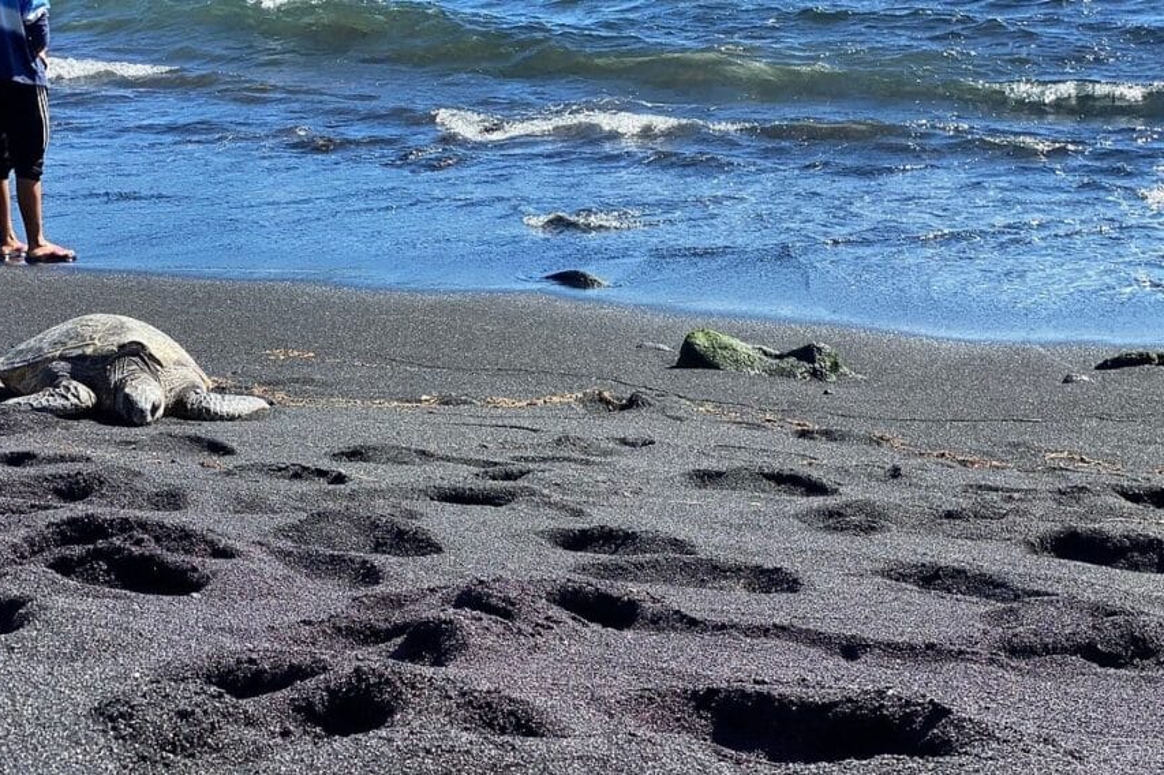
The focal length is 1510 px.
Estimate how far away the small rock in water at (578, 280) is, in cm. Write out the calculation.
Endpoints: (543, 277), (606, 284)
Physical size ≈ 34.0 cm
Size in pixels = √((606 - 543)² + (284 - 277)²) = 63 px
Depth = focal length × physical size / size in pixels = 1510 × 34.0 / 63 = 814.9 cm
